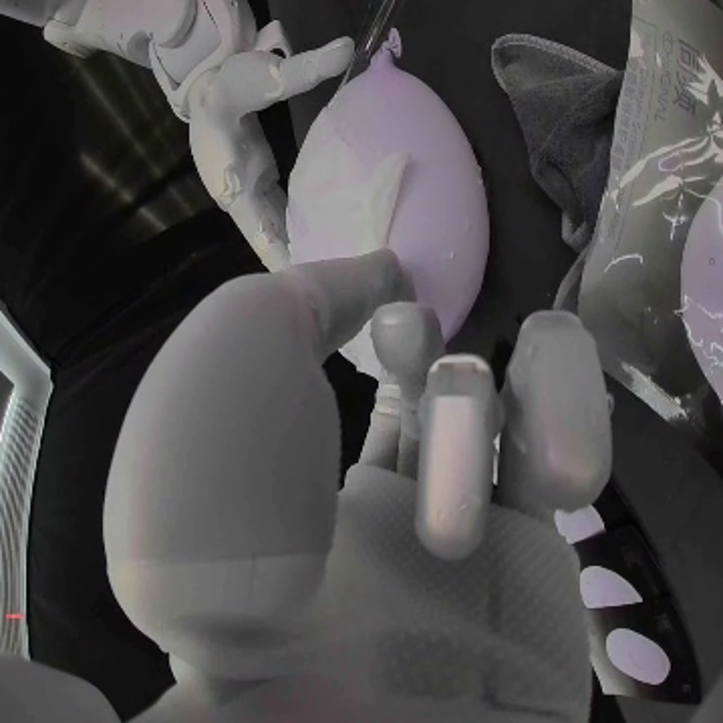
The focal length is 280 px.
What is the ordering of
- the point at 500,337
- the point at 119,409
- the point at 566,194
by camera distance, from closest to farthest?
the point at 566,194
the point at 500,337
the point at 119,409

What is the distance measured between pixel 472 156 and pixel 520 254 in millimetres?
72

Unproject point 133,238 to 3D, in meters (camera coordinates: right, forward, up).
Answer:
(-1.011, 0.902, 0.429)

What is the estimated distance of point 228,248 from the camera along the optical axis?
3.626ft

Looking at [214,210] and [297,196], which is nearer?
[297,196]

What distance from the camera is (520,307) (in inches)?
7.89

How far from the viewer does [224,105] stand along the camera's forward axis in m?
0.162

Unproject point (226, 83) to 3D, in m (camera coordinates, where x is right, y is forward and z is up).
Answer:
(-0.105, 0.155, 0.177)

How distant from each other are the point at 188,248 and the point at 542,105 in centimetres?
138.1

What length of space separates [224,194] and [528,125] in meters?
0.215

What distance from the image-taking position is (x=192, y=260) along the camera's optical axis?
110.2cm

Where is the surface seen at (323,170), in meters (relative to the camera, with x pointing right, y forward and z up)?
(-0.021, 0.137, 0.086)

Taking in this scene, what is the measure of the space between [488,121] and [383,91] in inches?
3.32

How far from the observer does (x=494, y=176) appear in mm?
172

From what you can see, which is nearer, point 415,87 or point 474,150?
point 415,87

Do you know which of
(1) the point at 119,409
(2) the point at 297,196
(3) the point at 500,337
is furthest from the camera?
(1) the point at 119,409

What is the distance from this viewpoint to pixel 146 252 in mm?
971

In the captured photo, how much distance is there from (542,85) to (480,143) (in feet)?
0.239

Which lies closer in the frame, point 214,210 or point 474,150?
point 474,150

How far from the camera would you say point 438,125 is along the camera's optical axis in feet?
0.428

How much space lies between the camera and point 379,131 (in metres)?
0.126

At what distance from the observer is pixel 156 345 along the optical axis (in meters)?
0.911

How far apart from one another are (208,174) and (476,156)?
213mm
